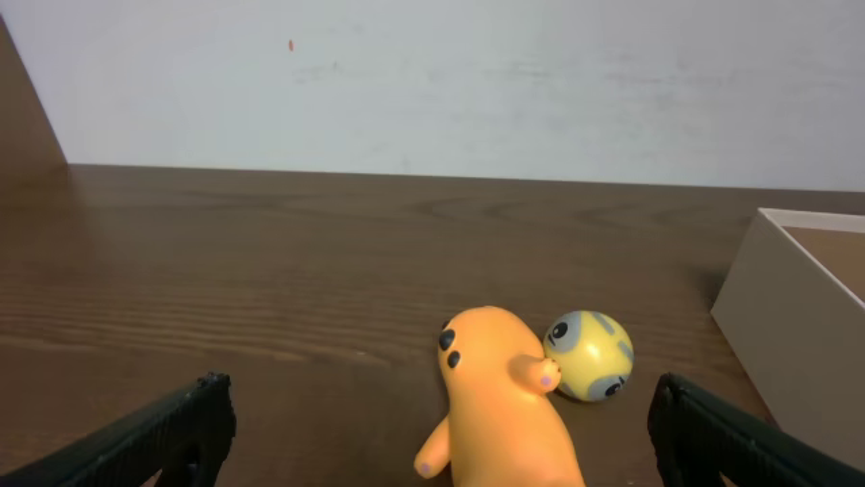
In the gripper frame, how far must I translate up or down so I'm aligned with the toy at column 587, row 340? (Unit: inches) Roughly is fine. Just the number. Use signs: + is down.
4
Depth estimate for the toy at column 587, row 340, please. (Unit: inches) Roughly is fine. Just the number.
11
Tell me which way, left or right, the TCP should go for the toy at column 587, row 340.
right
